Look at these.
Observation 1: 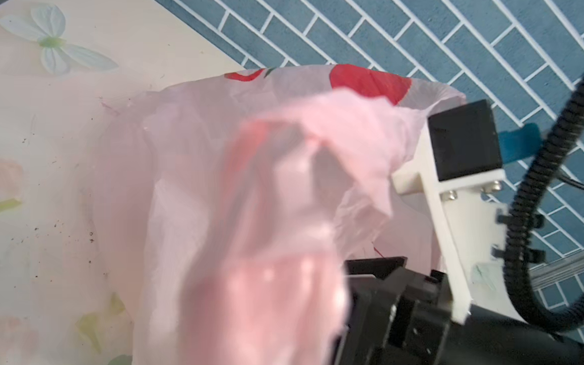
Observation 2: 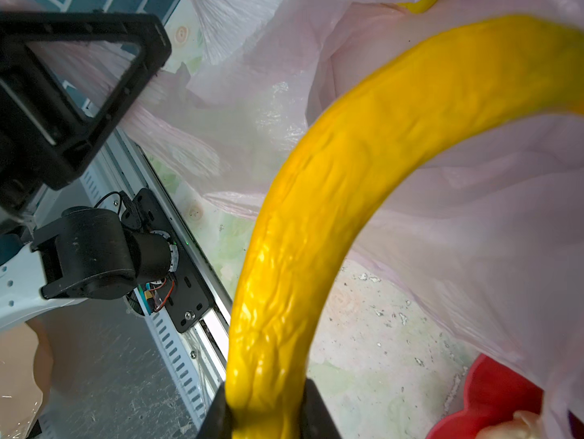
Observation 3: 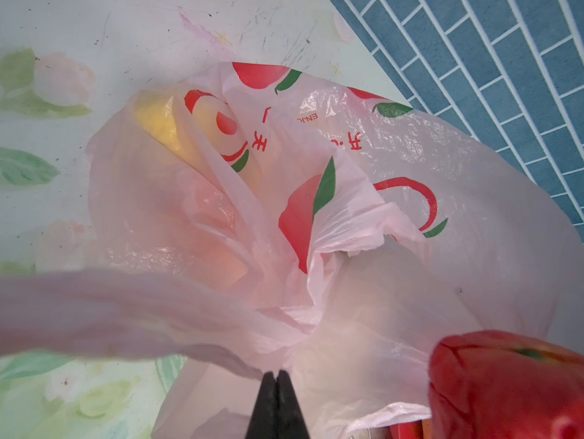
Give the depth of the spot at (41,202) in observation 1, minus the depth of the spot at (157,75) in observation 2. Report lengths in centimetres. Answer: 14.7 cm.
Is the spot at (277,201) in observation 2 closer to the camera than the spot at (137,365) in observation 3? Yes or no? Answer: Yes.
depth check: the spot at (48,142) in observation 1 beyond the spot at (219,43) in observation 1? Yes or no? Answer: No.
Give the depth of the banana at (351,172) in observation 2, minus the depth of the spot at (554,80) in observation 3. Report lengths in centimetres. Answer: -42.4 cm.
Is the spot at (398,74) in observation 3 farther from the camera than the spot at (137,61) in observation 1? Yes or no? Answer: Yes.
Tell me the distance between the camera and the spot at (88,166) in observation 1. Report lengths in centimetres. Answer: Approximately 32.7 cm.
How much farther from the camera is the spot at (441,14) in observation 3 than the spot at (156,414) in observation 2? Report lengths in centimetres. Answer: 10.2 cm.
